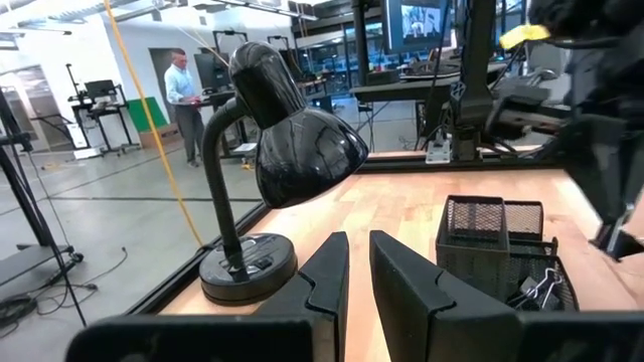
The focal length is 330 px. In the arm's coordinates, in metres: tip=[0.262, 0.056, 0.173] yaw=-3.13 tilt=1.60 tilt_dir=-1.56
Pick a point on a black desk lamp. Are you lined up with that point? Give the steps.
Black desk lamp: pixel (273, 132)
Spot straight below the gripper: below the picture
Gap right in the picture: about -0.062 m
Gap up in the picture: about 0.227 m
Picture right, in the arm's axes = (cos(yaw), sin(yaw)) = (cos(-3.13), sin(-3.13)) = (-1.000, -0.012)
Picture up, in the arm's axes = (-sin(yaw), cos(yaw)) = (0.012, -1.000)
Move = gap right * picture right + gap up * picture up = -0.062 * (-1.000, -0.012) + 0.227 * (0.012, -1.000) = (0.065, -0.226) m
Goal = tip + move = (0.262, 0.056) + (0.065, -0.226) = (0.327, -0.170) m
Length of the move = sqrt(0.065^2 + (-0.226)^2) = 0.235 m
Lined up (within 0.02 m)? 0.235 >= 0.02, so no
